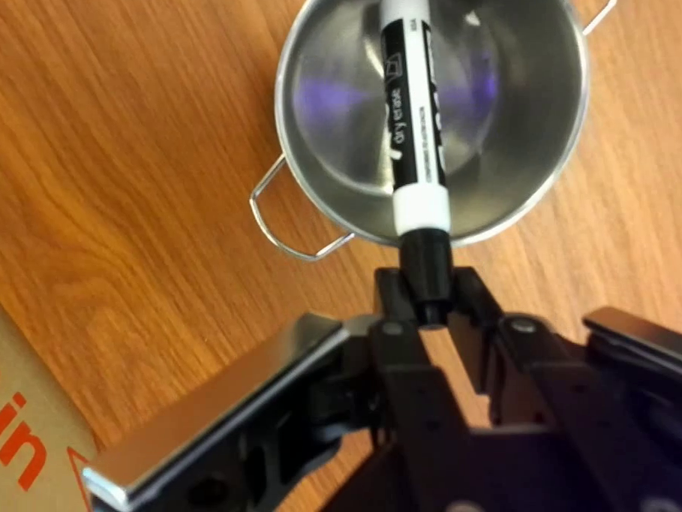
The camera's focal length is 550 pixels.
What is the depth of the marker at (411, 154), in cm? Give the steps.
Physical span ≈ 1.6 cm
Edge pixels: (391, 156), (441, 152)
Apparent span = √((441 − 391)² + (156 − 152)²) = 50 px
Distance from the camera = focal length × physical span ÷ apparent span = 550 × 1.6 ÷ 50 = 17.6 cm
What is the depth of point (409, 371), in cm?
10.3
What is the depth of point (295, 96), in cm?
22.9
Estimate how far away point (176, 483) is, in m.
0.085
